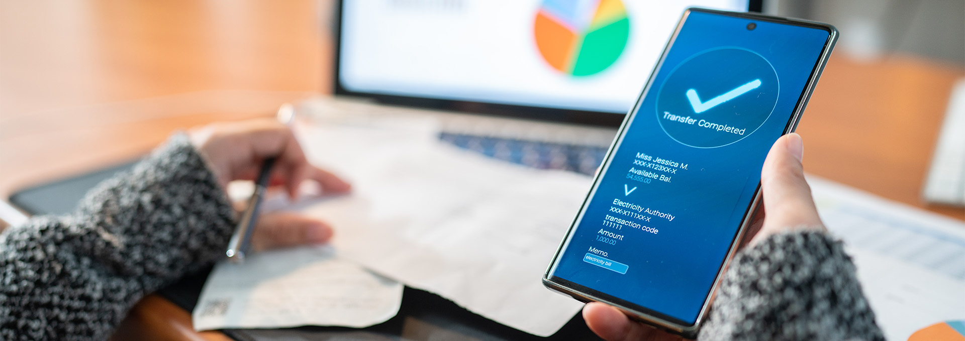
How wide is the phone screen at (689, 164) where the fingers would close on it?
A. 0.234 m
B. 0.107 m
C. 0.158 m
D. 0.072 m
D
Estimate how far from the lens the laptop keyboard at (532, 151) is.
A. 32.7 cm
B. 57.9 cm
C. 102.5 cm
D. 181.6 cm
B
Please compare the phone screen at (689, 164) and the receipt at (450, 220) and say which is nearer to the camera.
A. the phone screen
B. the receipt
A
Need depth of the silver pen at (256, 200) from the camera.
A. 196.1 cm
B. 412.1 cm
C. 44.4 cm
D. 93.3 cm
C
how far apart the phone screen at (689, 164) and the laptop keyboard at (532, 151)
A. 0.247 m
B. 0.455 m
A
